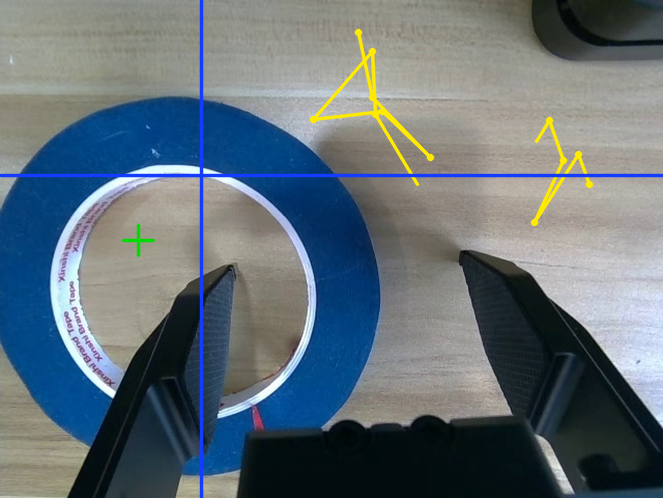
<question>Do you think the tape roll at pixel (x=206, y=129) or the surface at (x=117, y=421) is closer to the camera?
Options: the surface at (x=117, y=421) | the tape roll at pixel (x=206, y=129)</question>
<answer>the surface at (x=117, y=421)</answer>
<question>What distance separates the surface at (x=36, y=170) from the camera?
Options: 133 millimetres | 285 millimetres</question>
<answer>133 millimetres</answer>
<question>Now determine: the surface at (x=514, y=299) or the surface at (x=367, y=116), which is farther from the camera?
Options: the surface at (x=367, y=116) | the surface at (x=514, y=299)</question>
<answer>the surface at (x=367, y=116)</answer>
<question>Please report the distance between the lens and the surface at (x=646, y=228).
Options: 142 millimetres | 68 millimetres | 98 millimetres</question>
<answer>142 millimetres</answer>
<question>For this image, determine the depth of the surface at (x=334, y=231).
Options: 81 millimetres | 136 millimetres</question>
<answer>136 millimetres</answer>
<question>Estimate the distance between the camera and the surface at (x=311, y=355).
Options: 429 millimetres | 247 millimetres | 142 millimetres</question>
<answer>142 millimetres</answer>
